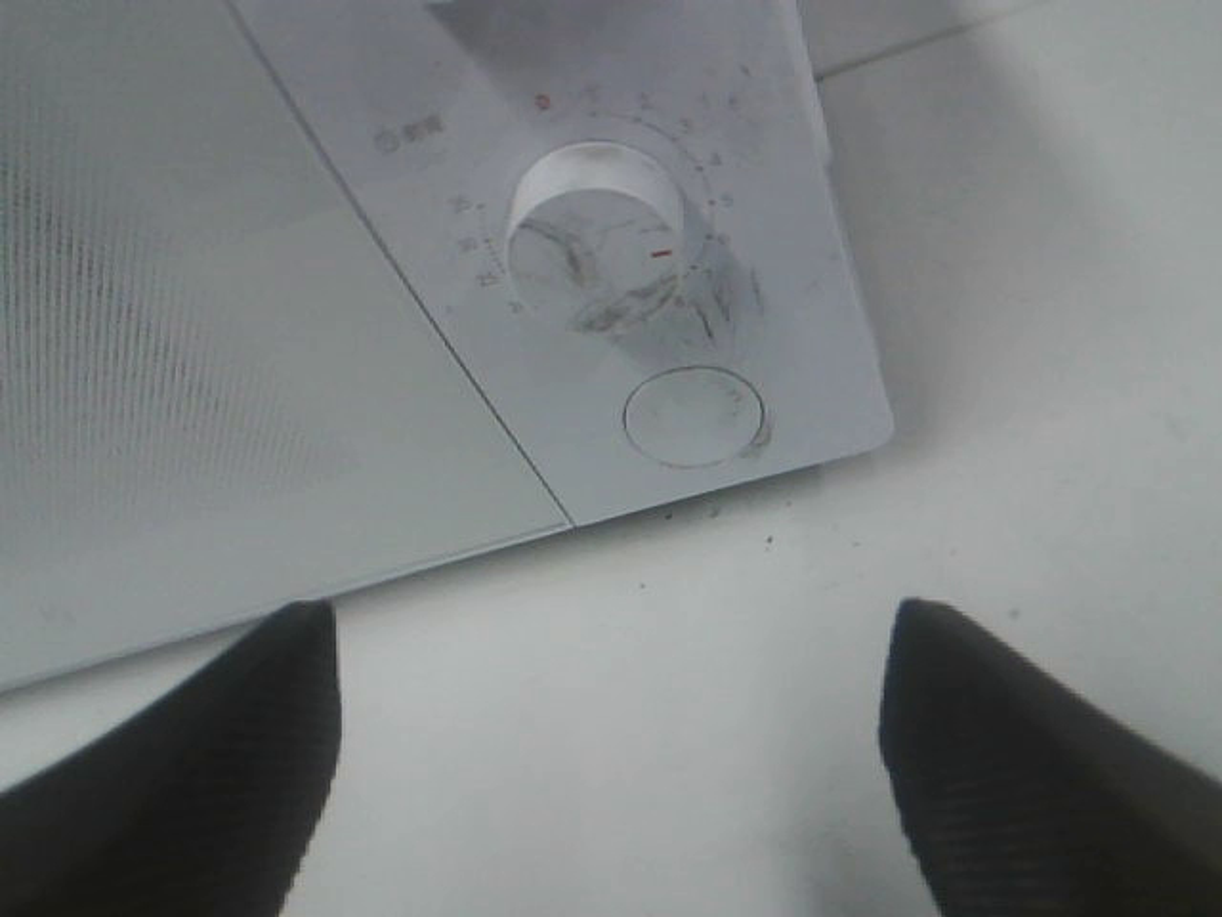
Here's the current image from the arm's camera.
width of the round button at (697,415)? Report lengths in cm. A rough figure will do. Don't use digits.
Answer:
three centimetres
